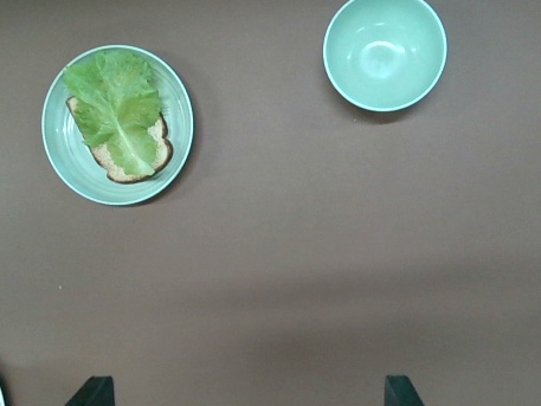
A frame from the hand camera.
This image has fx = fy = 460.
[request] The spot at 107,348 vs the spot at 341,24: is the first one nearer the camera? Answer yes or no.
[reply] No.
[request] Which has the larger depth value, the spot at 538,118 or the spot at 4,262?
[reply] The spot at 4,262.
[request] Please report the distance between the lens and the spot at 113,274.
[reply] About 61.3 centimeters.
[request] If I'm looking through this camera, how far away is the spot at 258,259?
[reply] About 58.6 centimeters.
[request] Is the spot at 32,276 out past 30 centimeters from the camera? Answer yes or no.
[reply] Yes.
[request] Taking depth into account, what's the distance between the spot at 4,262 and the spot at 32,276?
[reply] About 4.6 centimeters.
